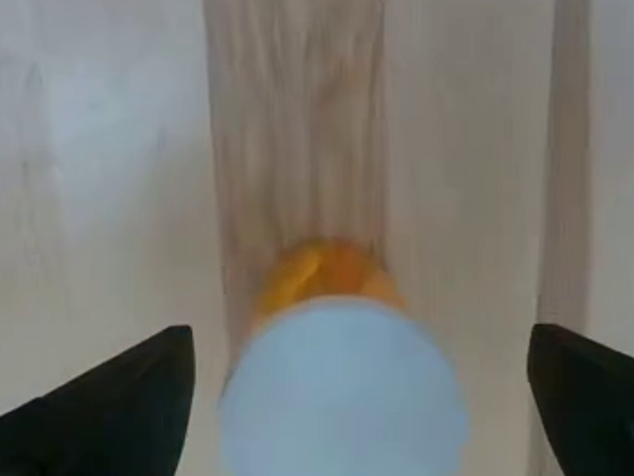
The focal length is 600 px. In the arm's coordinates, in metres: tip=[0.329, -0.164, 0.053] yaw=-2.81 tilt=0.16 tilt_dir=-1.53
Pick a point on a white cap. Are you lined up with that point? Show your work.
White cap: pixel (343, 416)
Where the gripper would land: (369, 353)
Offset right in the image ≈ -0.005 m
Offset up in the image ≈ -0.010 m
Image right, in the arm's axes = (cos(yaw), sin(yaw)) = (cos(-2.81), sin(-2.81)) = (-0.946, -0.326)
Image up, in the arm's axes = (-sin(yaw), cos(yaw)) = (0.326, -0.946)
Move = offset right × image right + offset up × image up = -0.005 × (-0.946, -0.326) + (-0.010) × (0.326, -0.946) = (0.001, 0.011) m
New position = tip + move = (0.329, -0.164) + (0.001, 0.011) = (0.330, -0.153) m
Distance to move = √(0.001² + 0.011²) = 0.011 m
Lined up (within 0.02 m)? 0.011 < 0.02, so yes
